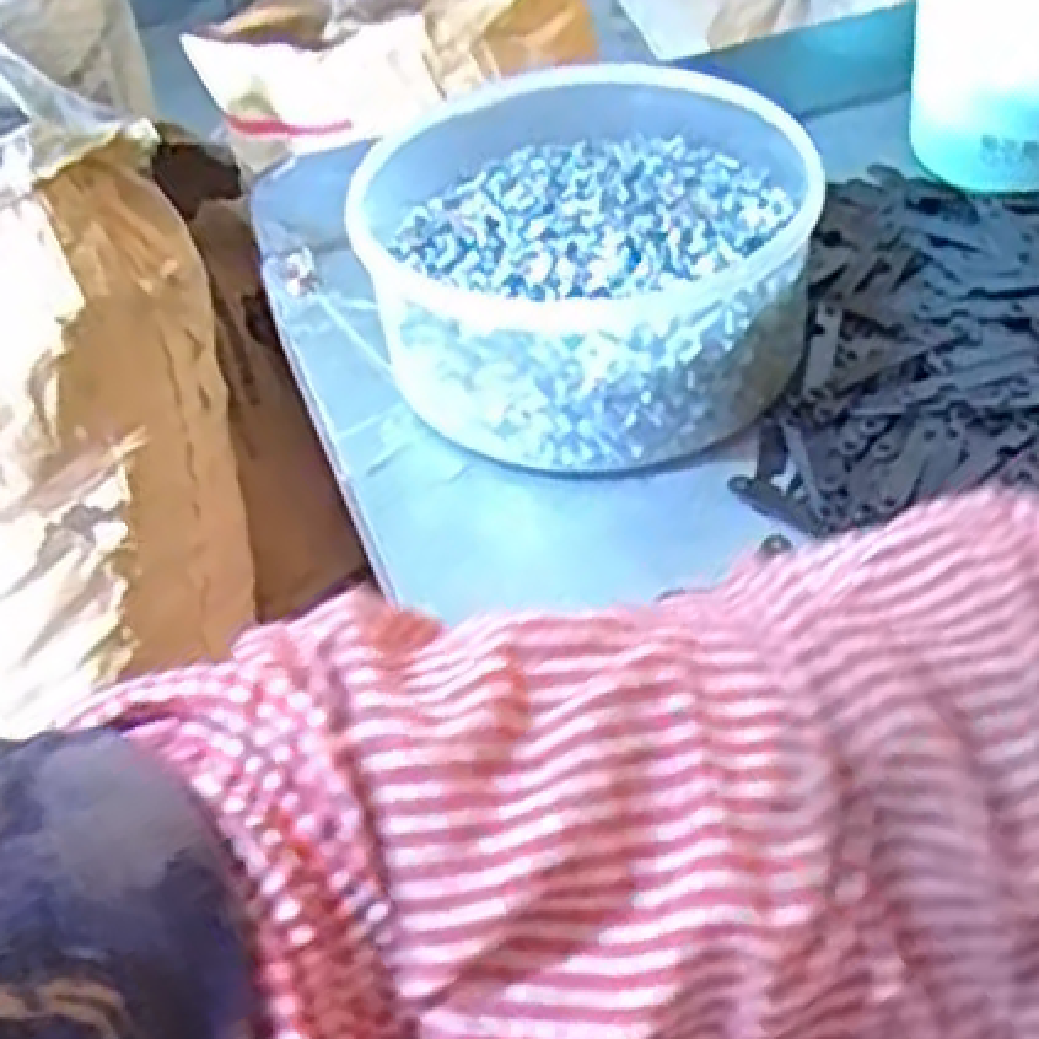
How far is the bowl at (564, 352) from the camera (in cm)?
53.9
